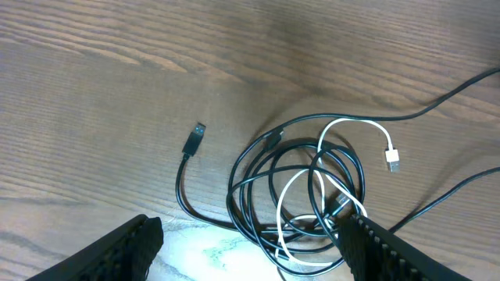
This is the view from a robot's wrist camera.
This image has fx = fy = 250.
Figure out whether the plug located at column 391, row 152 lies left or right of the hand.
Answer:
right
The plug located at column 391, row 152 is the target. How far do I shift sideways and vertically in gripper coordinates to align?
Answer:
17.8 cm right, 8.2 cm down
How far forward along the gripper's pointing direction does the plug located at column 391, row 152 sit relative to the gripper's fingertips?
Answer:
21.1 cm
